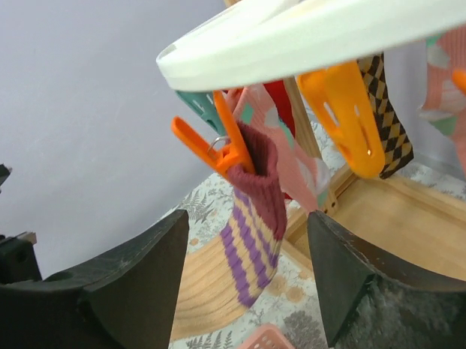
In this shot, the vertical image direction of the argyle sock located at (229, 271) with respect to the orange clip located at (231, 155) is down.
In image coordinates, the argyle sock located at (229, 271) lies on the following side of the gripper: left.
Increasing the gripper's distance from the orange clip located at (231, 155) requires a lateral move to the right.
